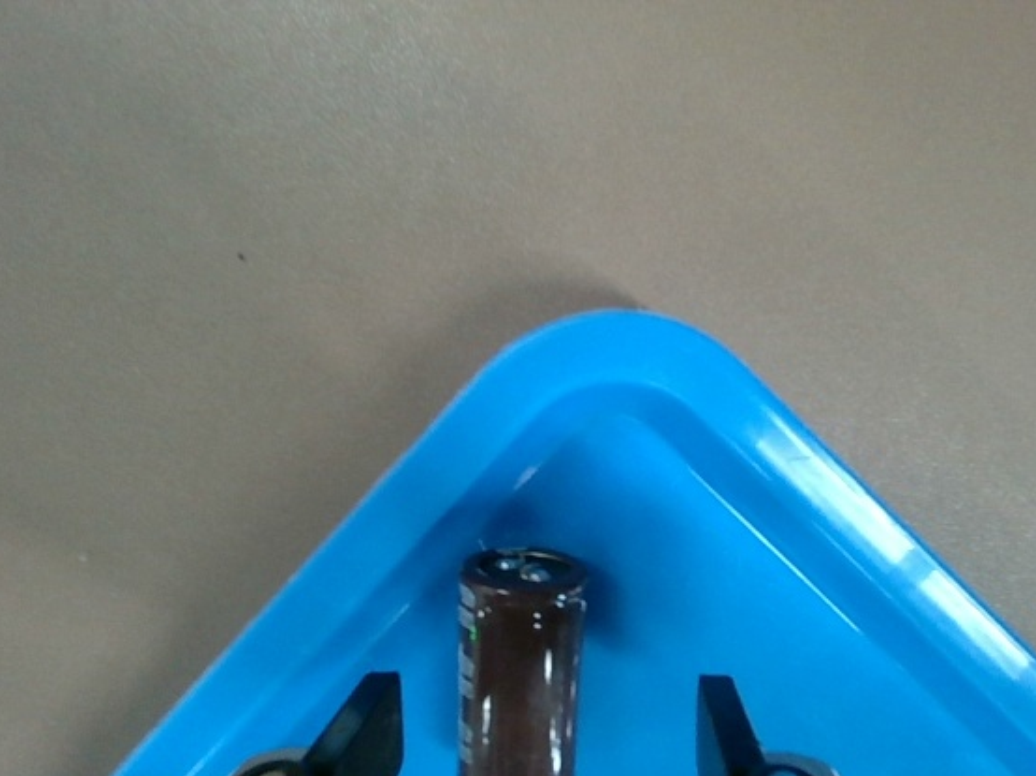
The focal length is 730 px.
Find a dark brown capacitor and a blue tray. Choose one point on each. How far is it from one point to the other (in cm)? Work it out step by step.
Dark brown capacitor: at (520, 683), depth ≈ 15.8 cm
Blue tray: at (831, 505), depth ≈ 14.8 cm
Gap in the image plane ≈ 7.6 cm
Depth gap = 15.8 − 14.8 = 1.0 cm
Distance = √(gap in the image plane² + depth gap²) = √(7.6² + 1.0²) = 7.7 cm
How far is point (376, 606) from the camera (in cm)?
16.6
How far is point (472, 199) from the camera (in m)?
0.167
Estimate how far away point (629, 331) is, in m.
0.140
